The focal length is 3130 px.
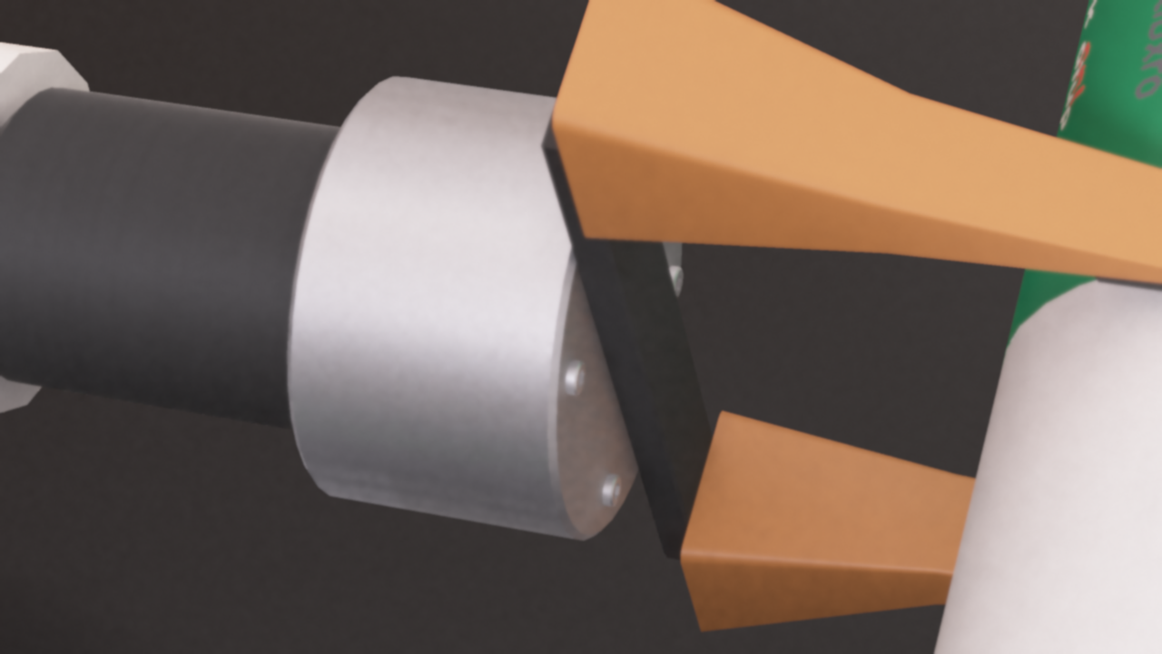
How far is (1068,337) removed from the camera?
419 millimetres

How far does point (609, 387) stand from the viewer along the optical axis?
0.465m

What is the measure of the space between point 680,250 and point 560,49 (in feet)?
0.777

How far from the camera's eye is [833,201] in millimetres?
401

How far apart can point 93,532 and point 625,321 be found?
0.544ft

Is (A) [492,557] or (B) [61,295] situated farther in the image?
(A) [492,557]

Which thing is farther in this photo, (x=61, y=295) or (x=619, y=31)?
(x=61, y=295)

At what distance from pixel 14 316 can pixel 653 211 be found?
11.4cm

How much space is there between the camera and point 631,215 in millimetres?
411

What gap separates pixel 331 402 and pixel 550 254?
0.130ft

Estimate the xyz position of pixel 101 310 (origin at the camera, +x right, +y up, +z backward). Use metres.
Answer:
(-0.071, 0.002, -0.466)

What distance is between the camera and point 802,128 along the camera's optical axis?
1.321 ft

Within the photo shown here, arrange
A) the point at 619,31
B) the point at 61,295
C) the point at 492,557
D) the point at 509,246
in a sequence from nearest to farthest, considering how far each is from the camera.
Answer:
the point at 619,31, the point at 509,246, the point at 61,295, the point at 492,557

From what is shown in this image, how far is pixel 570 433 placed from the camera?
1.469ft

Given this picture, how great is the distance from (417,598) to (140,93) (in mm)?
188

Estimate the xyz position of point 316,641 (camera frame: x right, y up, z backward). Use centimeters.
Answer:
(-4.7, -5.6, -55.3)

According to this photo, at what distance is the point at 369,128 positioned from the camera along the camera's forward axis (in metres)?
0.454

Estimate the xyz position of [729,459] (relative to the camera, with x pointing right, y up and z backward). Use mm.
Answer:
(24, -21, -505)

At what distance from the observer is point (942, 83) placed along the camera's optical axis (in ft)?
2.339

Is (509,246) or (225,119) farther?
(225,119)

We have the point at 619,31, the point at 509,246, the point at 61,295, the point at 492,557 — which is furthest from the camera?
the point at 492,557

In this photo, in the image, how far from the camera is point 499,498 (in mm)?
453

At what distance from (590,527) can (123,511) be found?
14.5 centimetres
